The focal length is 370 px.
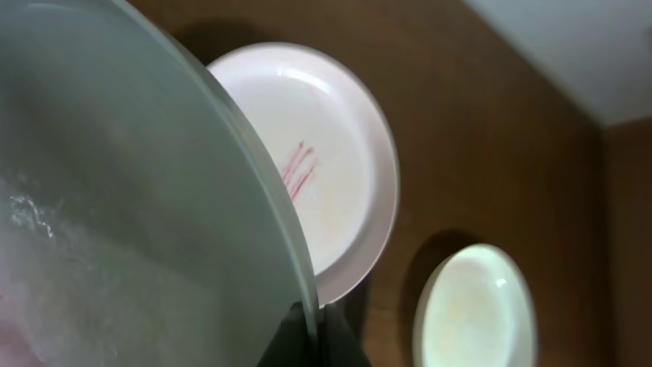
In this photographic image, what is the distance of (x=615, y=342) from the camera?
0.576m

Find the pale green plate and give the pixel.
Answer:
(104,200)

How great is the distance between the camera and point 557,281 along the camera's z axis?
1.667 feet

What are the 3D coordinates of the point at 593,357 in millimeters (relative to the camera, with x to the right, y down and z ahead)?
(383, 249, 529)

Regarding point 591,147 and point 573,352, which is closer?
point 573,352

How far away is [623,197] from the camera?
63.7cm

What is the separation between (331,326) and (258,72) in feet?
0.739

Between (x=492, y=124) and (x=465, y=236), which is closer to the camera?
(x=465, y=236)

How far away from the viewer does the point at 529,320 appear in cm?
42.7

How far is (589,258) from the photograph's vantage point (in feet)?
1.888

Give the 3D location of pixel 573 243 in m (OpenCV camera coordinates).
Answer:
(0.369, 0.089, 0.554)

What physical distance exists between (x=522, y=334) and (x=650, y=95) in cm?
46.8

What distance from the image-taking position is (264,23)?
305mm

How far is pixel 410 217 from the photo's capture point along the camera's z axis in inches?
14.27

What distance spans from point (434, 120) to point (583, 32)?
293 mm

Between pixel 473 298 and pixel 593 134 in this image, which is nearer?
pixel 473 298

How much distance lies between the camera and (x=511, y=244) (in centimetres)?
45.7

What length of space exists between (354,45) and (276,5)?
0.284 feet
